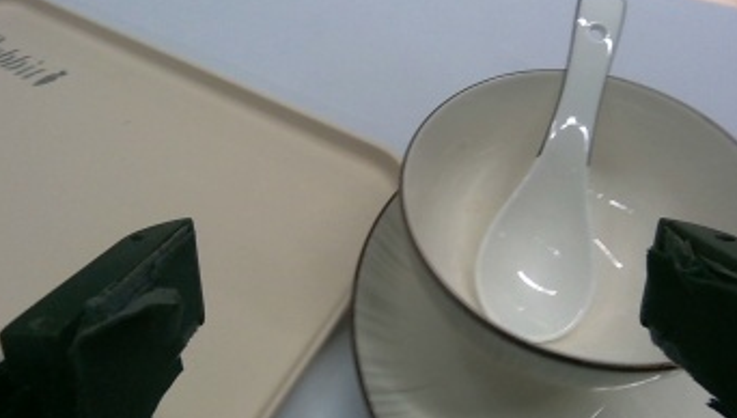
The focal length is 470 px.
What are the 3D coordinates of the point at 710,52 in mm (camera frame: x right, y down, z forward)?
(218, -100, 291)

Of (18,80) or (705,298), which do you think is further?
(18,80)

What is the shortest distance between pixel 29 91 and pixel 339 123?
198 millimetres

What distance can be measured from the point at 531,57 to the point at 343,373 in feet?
0.75

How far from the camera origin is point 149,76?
0.30m

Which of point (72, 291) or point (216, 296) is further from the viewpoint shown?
point (216, 296)

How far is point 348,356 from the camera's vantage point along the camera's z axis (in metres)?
0.19

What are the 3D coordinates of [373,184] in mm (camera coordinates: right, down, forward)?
(3, -13, 239)

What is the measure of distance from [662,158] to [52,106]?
1.067 feet

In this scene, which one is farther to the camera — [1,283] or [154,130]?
[154,130]

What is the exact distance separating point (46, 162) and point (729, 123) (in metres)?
0.38

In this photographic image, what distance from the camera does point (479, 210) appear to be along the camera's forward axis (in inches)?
7.51

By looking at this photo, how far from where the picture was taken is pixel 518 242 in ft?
0.59

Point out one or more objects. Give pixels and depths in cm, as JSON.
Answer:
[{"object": "white glossy ceramic spoon", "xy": [544, 242], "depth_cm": 18.0}, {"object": "pale ribbed saucer", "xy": [464, 403], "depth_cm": 17.3}]

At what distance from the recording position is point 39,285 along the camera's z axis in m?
0.22

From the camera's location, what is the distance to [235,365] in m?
0.19

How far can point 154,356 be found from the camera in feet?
0.25

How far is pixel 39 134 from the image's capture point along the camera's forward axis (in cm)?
27.4
